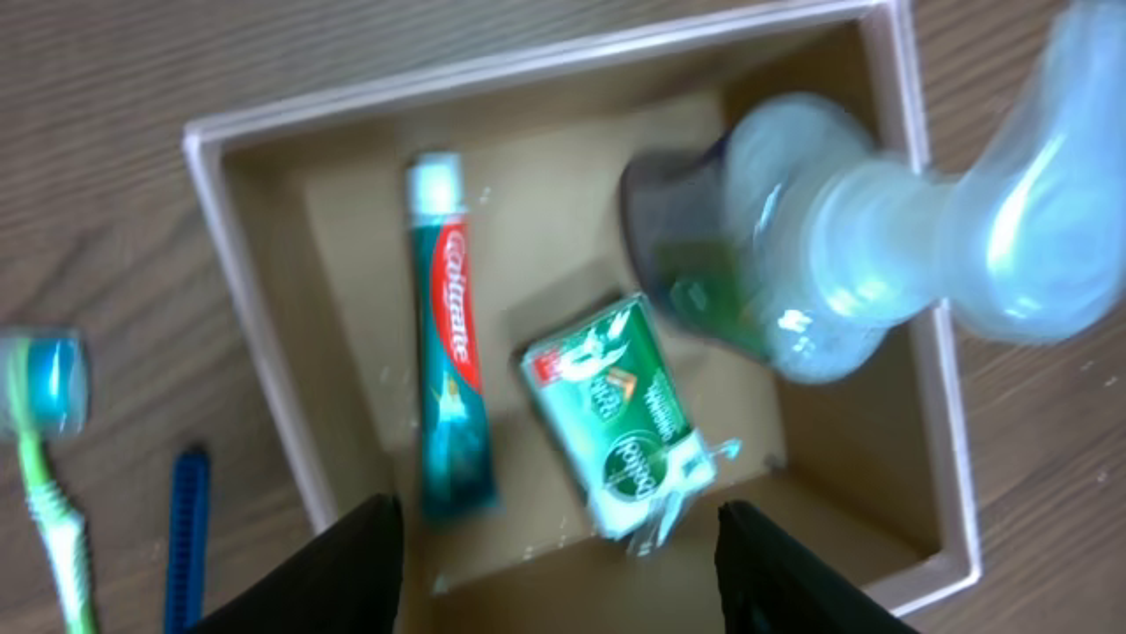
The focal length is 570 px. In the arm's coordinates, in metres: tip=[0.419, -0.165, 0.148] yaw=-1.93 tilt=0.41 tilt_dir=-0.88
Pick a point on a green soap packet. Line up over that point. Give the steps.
Green soap packet: pixel (595, 375)
Going straight down, the gripper lands at: (486, 360)
Gap right in the picture: about 0.041 m
Gap up in the picture: about -0.003 m
Picture right, in the arm's axes = (cos(yaw), sin(yaw)) = (cos(-1.93), sin(-1.93)) = (-0.352, -0.936)
Picture up, in the arm's axes = (-sin(yaw), cos(yaw)) = (0.936, -0.352)
Move = gap right * picture right + gap up * picture up = 0.041 * (-0.352, -0.936) + (-0.003) * (0.936, -0.352) = (-0.017, -0.037) m
Goal = tip + move = (0.419, -0.165) + (-0.017, -0.037) = (0.402, -0.202) m
Length of the move = sqrt((-0.017)^2 + (-0.037)^2) = 0.041 m
Lined up before the move (within 0.02 m)? 0.041 >= 0.02, so no
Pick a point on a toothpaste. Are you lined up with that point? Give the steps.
Toothpaste: pixel (460, 490)
Going straight down, the gripper lands at: (486, 360)
Gap right in the picture: about -0.012 m
Gap up in the picture: about -0.050 m
Picture right, in the arm's axes = (cos(yaw), sin(yaw)) = (cos(-1.93), sin(-1.93)) = (-0.352, -0.936)
Picture up, in the arm's axes = (-sin(yaw), cos(yaw)) = (0.936, -0.352)
Move = gap right * picture right + gap up * picture up = -0.012 * (-0.352, -0.936) + (-0.050) * (0.936, -0.352) = (-0.043, 0.029) m
Goal = tip + move = (0.419, -0.165) + (-0.043, 0.029) = (0.376, -0.136) m
Length of the move = sqrt((-0.043)^2 + 0.029^2) = 0.052 m
Lined up (within 0.02 m)? 0.052 >= 0.02, so no
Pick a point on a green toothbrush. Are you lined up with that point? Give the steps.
Green toothbrush: pixel (44, 368)
Going straight down, the gripper lands at: (486, 360)
Gap right in the picture: about -0.161 m
Gap up in the picture: about 0.002 m
Picture right, in the arm's axes = (cos(yaw), sin(yaw)) = (cos(-1.93), sin(-1.93)) = (-0.352, -0.936)
Picture up, in the arm's axes = (-sin(yaw), cos(yaw)) = (0.936, -0.352)
Move = gap right * picture right + gap up * picture up = -0.161 * (-0.352, -0.936) + 0.002 * (0.936, -0.352) = (0.059, 0.150) m
Goal = tip + move = (0.419, -0.165) + (0.059, 0.150) = (0.478, -0.015) m
Length of the move = sqrt(0.059^2 + 0.150^2) = 0.161 m
Lined up (within 0.02 m)? 0.161 >= 0.02, so no
